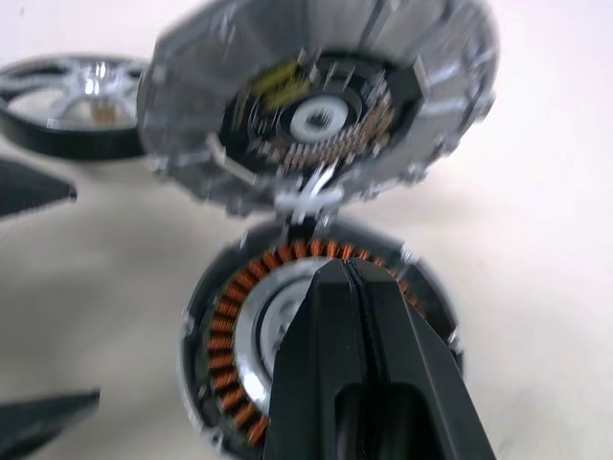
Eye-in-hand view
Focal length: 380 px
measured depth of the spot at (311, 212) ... 14 centimetres.
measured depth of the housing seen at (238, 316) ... 13 centimetres.
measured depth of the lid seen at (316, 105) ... 10 centimetres.
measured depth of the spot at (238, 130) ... 10 centimetres.
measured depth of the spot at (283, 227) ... 15 centimetres.
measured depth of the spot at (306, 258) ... 15 centimetres.
